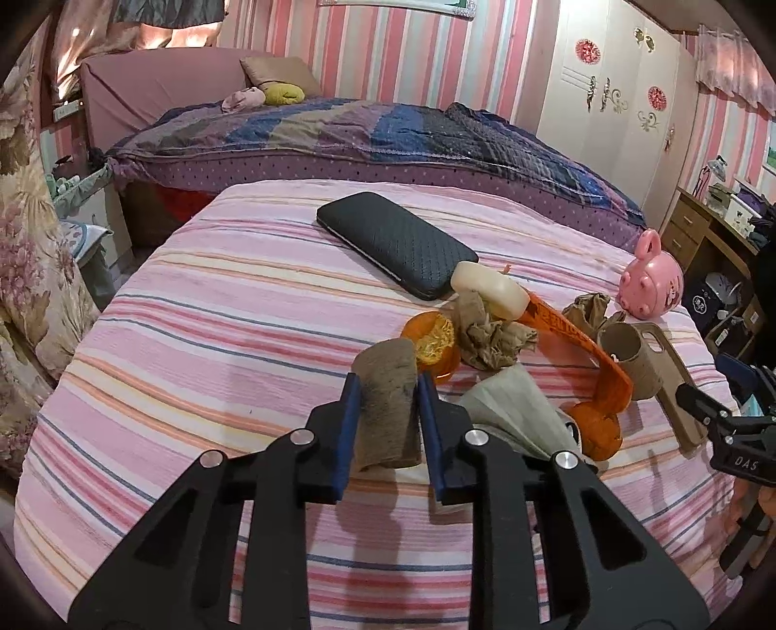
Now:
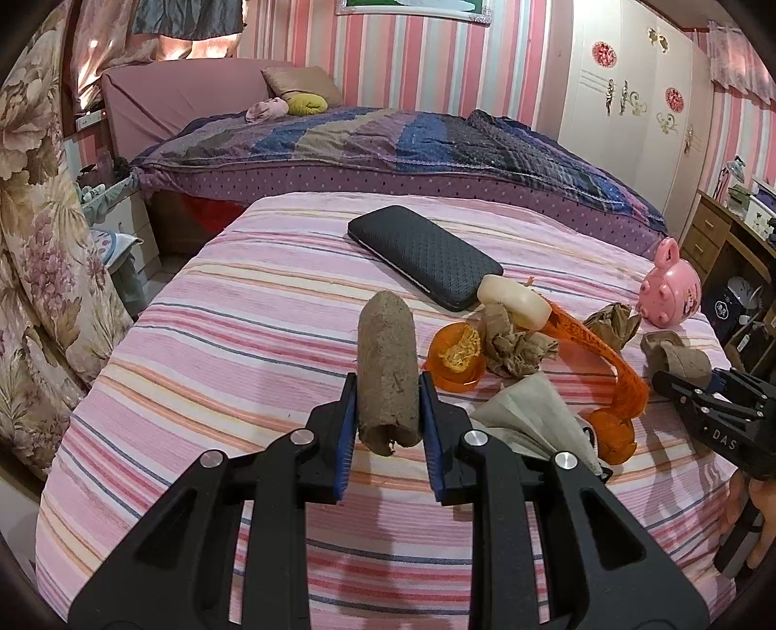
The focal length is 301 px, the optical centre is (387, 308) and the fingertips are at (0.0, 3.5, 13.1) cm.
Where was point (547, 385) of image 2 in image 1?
[526, 378]
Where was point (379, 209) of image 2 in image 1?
[350, 195]
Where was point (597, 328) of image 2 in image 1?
[576, 318]
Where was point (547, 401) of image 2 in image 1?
[527, 394]
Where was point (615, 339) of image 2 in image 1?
[592, 329]
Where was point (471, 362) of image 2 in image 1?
[445, 353]
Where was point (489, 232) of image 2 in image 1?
[463, 220]
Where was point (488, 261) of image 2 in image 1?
[462, 249]
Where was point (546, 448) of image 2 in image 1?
[527, 445]
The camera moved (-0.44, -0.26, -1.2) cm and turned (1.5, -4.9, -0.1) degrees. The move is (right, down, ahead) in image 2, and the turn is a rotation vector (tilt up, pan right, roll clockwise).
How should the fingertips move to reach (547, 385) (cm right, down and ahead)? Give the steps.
Same point in image 1: (526, 378)
Lens distortion: too large to triangulate
Depth ≈ 15.9 cm
Right of the camera ≈ 9.7 cm
Down from the camera ≈ 4.7 cm
Offset = (right, down, depth) - fingertips = (9.7, 4.7, 15.9) - (0.0, 3.5, 13.1) = (9.7, 1.2, 2.8) cm
Between the fingers? no
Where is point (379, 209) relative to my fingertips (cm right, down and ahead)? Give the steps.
Same point in image 1: (350, 195)
Lens distortion: small
Without the rotation = (350, 195) rotated by (-1.5, 4.9, 0.1) degrees = (376, 205)
Parallax in y = 205 - 209 = -4 px, too small to triangulate
Depth ≈ 32.6 cm
Right of the camera ≈ -0.9 cm
Down from the camera ≈ -11.2 cm
Offset = (right, down, depth) - fingertips = (-0.9, -11.2, 32.6) - (0.0, 3.5, 13.1) = (-0.9, -14.7, 19.5) cm
Between the fingers? no
